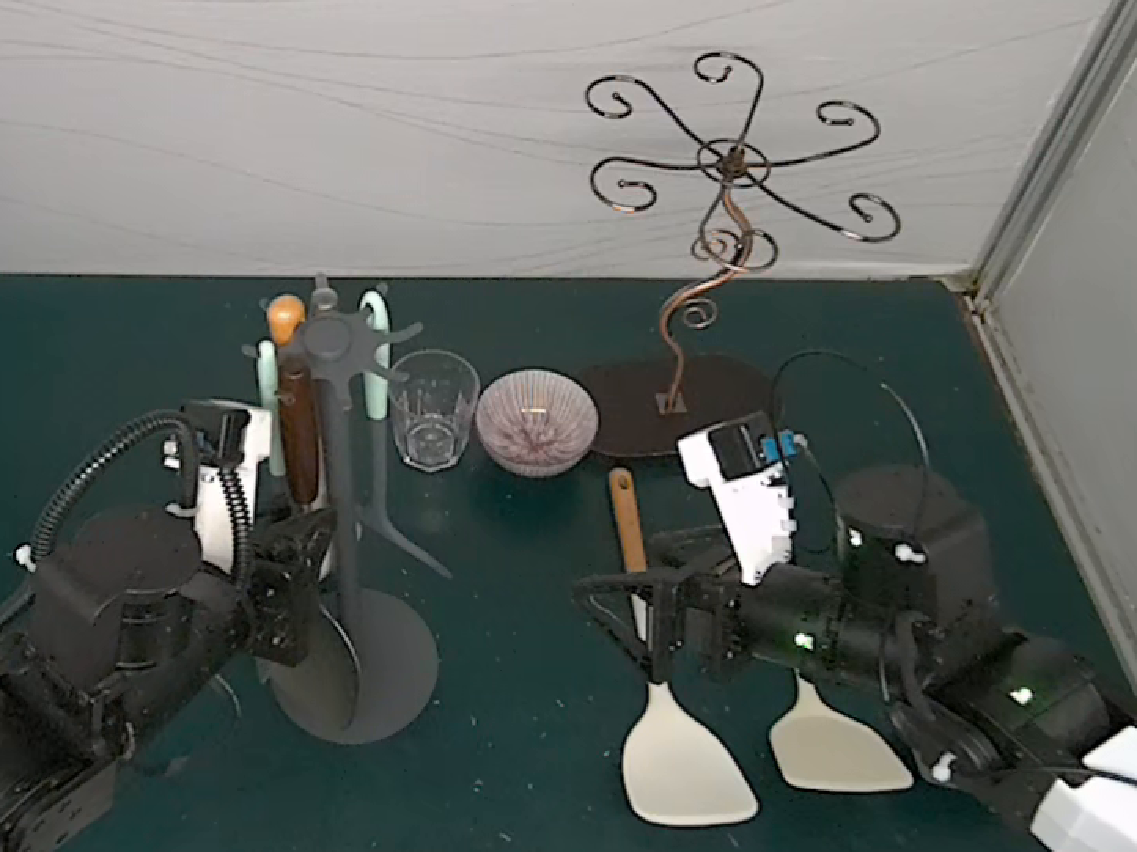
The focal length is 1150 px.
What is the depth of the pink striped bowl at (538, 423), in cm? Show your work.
Edges: (496, 382), (579, 464)
Physical span ≈ 10.9 cm
Span in the image = sqrt((579 - 496)^2 + (464 - 382)^2) = 117 px
Distance = focal length * physical span / span in the image = 1150 * 10.9 / 117 = 107.1 cm
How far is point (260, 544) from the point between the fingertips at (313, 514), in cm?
8.9
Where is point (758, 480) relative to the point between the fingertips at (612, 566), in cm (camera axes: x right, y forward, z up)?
6.6, -9.2, 6.3
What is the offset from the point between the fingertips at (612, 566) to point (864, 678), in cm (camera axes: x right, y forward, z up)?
11.2, -12.5, -4.1
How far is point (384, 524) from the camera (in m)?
0.830
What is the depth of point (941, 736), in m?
0.550
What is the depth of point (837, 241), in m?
0.825
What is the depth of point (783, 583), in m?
0.650
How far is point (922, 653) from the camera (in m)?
0.568
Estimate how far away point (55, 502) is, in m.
0.495
